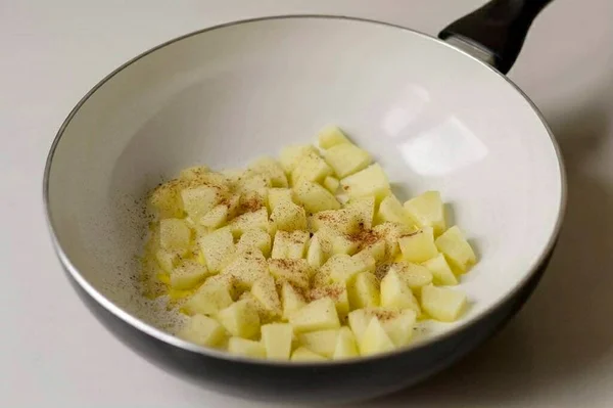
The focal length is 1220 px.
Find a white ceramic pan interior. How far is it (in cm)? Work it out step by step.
Pixel: (289, 107)
Endpoints: (56, 148), (551, 140)
Size in the image = √((551 - 56)² + (148 - 140)²) = 495 px
Real size ≈ 27.2 cm
Depth = focal length × real size / size in the image = 1220 × 27.2 / 495 = 67.0 cm
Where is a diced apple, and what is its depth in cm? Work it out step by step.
Pixel: (367, 183)
Endpoints: (341, 186), (388, 180)
Size in the image = √((388 - 341)² + (186 - 180)²) = 47 px
Real size ≈ 2.6 cm
Depth = focal length × real size / size in the image = 1220 × 2.6 / 47 = 67.5 cm
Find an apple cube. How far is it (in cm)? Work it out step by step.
Pixel: (316, 316)
Endpoints: (289, 322), (335, 311)
Size in the image = √((335 - 289)² + (322 - 311)²) = 47 px
Real size ≈ 2.2 cm
Depth = focal length × real size / size in the image = 1220 × 2.2 / 47 = 57.1 cm
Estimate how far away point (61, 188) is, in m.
0.60
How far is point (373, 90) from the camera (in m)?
0.70
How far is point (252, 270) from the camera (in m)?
0.59
